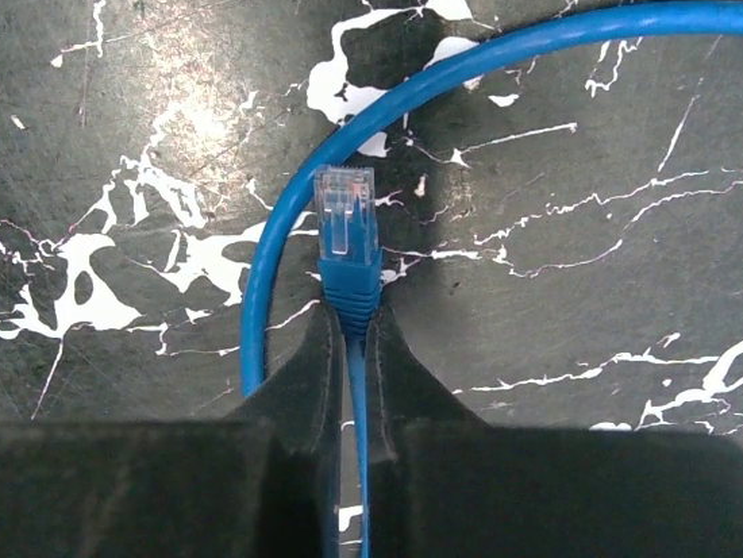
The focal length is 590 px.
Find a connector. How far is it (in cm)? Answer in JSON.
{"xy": [345, 185], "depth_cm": 12.5}
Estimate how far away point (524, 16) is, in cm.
12.1
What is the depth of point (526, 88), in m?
0.128
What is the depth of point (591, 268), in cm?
14.7
